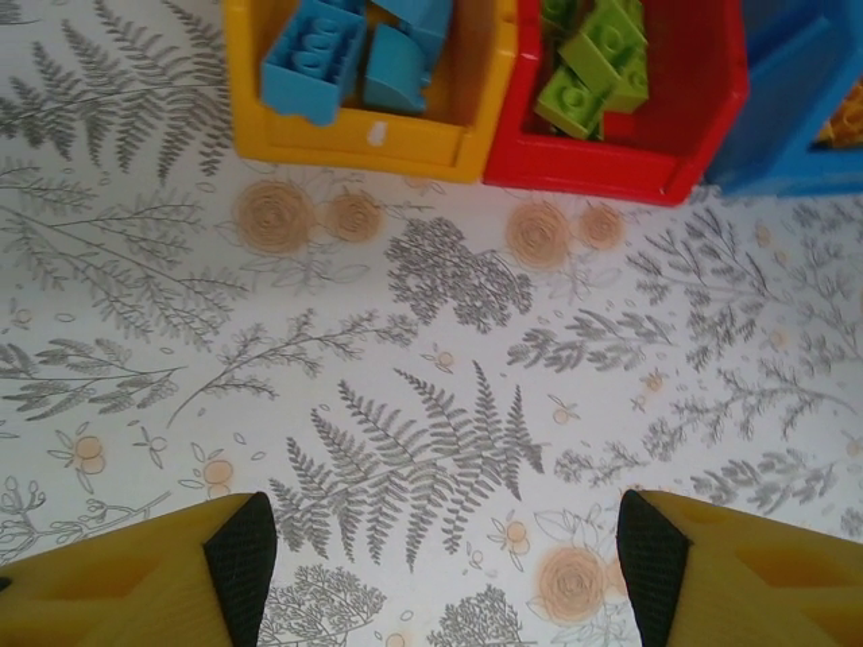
The gripper needs to line up with the yellow bin at (366, 134); what side-to-side move does that take?
(A) right by 1.4 inches (B) left by 1.4 inches

B

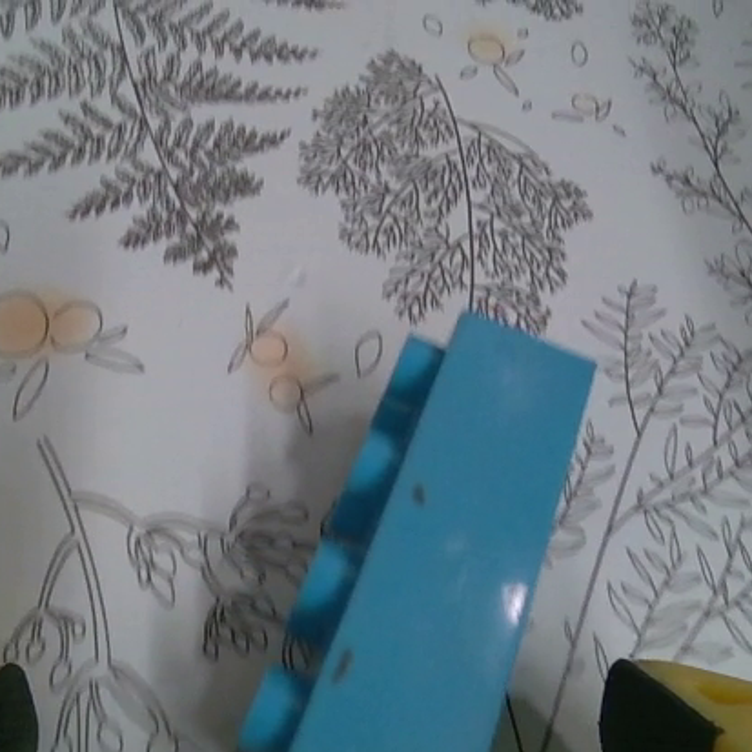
The gripper needs to line up with the blue brick; what side-to-side move does that take? Report lengths in inches.

right by 0.5 inches

